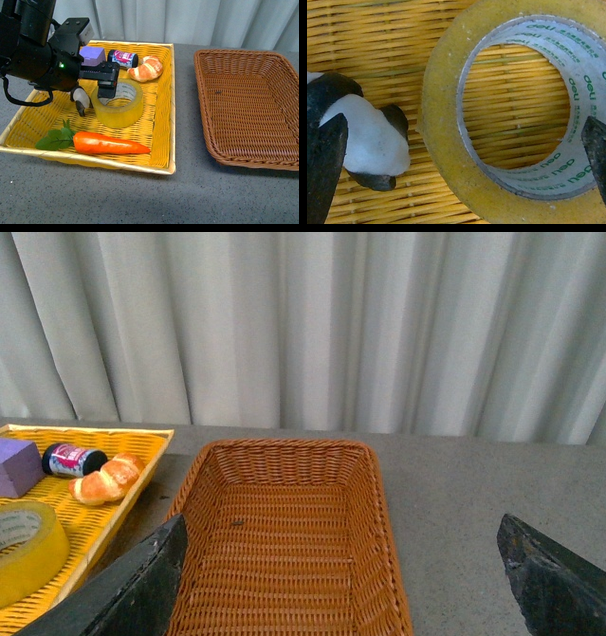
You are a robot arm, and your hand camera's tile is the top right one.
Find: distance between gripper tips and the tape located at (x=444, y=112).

15 mm

